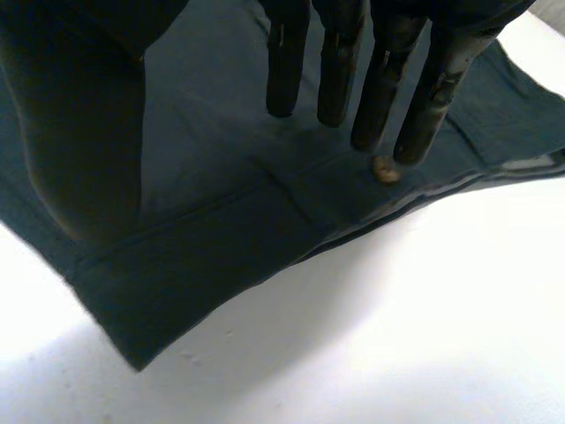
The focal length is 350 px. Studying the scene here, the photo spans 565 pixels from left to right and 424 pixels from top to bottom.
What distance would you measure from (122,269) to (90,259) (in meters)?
0.013

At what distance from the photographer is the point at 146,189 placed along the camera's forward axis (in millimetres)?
156

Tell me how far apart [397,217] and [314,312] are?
81 millimetres

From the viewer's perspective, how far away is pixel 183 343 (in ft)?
0.426

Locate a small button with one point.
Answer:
[386, 170]

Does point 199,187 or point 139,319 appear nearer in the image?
point 139,319

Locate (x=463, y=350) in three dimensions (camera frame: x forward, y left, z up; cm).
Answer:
(17.0, -9.1, -6.9)

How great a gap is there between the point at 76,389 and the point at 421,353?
0.467 feet

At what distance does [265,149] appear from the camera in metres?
0.185

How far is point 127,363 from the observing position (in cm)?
12.2

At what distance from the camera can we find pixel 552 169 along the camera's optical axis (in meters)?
0.275

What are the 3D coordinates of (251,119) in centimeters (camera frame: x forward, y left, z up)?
(19.5, 1.6, 5.0)

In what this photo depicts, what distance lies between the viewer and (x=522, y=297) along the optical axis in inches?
7.96

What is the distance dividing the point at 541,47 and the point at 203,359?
630 millimetres

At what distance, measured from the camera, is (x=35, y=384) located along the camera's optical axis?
0.380 ft

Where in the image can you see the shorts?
(229, 203)

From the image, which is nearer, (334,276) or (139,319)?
(139,319)

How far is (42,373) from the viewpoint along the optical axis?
0.117m

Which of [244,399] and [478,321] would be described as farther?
[478,321]
